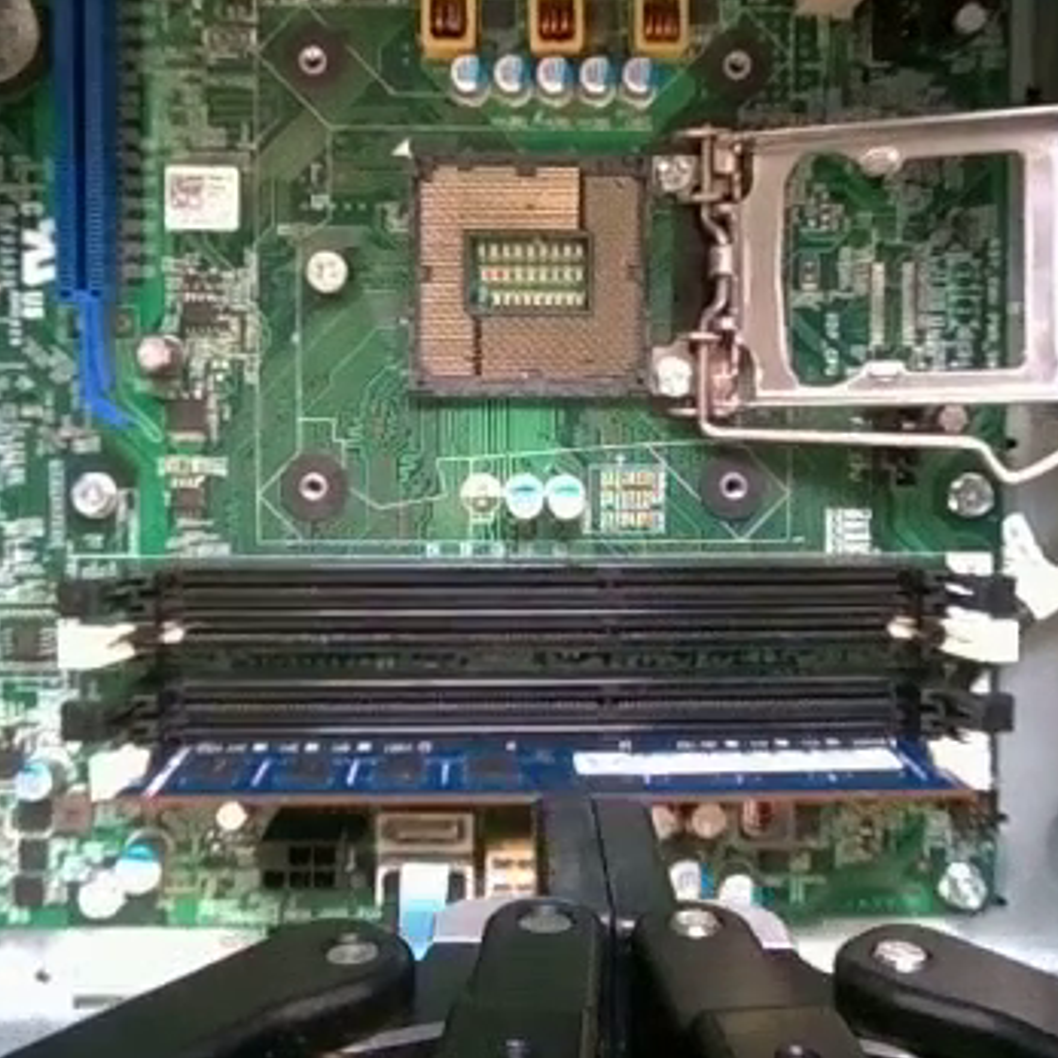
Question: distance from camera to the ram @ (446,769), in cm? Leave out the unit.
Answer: 20.2

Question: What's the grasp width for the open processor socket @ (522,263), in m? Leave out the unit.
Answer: 0.039

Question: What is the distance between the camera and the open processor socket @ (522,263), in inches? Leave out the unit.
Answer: 8.4

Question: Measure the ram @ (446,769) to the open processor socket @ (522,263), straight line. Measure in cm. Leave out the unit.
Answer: 8.8

